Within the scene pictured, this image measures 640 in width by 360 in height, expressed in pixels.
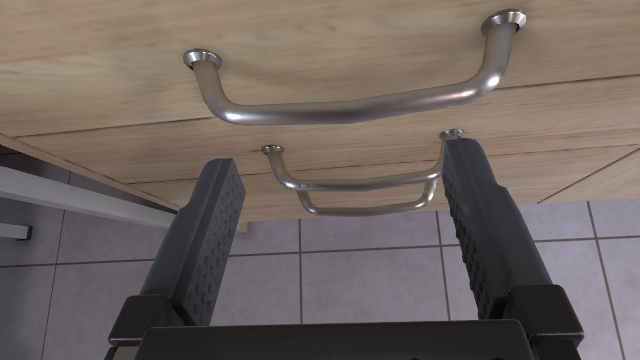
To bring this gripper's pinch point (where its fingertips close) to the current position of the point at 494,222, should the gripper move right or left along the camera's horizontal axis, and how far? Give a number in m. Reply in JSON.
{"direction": "right", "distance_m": 0.036}

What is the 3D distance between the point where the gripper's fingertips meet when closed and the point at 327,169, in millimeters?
289

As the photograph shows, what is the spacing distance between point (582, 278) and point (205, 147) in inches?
30.12

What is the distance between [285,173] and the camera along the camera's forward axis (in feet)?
1.114

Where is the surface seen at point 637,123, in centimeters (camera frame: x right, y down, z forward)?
(26.9, -4.8, 32.3)

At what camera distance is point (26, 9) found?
173mm

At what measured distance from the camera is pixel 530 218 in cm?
78.7

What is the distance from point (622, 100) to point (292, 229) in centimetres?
66.4

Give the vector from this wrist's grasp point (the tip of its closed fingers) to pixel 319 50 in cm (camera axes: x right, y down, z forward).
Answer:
(-0.6, -6.7, 8.0)

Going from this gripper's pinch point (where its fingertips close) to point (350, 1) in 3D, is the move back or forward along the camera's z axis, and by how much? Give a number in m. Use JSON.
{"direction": "forward", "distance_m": 0.045}

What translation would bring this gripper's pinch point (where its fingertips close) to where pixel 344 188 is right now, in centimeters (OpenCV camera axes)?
(1.5, 1.2, 19.8)

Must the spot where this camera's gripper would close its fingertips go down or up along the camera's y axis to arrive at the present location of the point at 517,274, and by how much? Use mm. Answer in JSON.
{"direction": "down", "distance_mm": 24}

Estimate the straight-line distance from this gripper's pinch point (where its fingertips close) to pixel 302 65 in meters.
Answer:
0.113

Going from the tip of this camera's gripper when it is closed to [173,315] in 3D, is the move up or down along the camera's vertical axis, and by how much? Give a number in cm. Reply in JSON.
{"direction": "down", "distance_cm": 3.6}

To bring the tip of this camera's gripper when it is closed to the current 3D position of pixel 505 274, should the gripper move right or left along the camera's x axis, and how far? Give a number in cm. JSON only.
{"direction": "right", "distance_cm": 3.4}

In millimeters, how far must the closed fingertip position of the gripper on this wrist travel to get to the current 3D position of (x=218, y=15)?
104

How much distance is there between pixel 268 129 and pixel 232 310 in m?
0.629

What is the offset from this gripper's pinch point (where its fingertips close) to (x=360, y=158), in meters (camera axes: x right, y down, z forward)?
(0.035, -0.018, 0.257)

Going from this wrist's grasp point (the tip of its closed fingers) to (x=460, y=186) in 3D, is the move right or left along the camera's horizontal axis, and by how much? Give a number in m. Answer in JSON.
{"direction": "right", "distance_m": 0.032}

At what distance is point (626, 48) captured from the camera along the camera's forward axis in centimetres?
21.8
